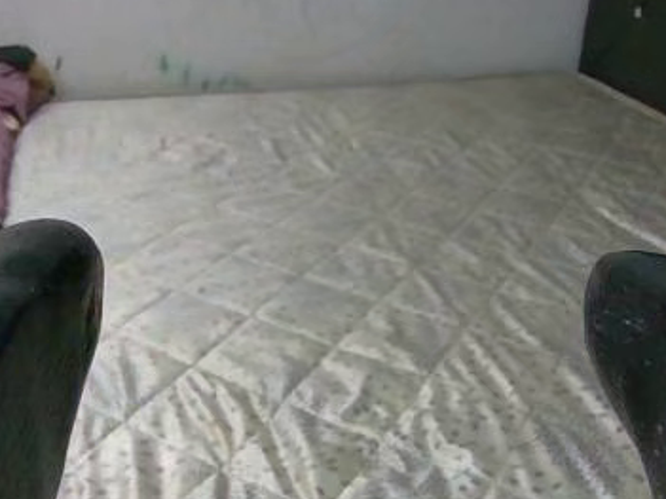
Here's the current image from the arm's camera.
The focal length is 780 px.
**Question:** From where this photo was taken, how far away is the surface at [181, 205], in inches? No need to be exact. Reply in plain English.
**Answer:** Seen from the camera, the surface at [181, 205] lies at a depth of 38 in.

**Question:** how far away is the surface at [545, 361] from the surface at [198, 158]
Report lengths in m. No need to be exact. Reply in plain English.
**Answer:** In the real scene, the surface at [198, 158] and the surface at [545, 361] are separated by 0.57 m, point to point.

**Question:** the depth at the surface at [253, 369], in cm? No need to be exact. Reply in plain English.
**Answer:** The z-distance from the camera to the surface at [253, 369] is 70 cm.

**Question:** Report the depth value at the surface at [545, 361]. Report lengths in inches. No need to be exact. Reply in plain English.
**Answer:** The distance between the lens and the surface at [545, 361] is 29 in.

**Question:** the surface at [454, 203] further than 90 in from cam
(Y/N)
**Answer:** N

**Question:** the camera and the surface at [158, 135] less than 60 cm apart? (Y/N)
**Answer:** N

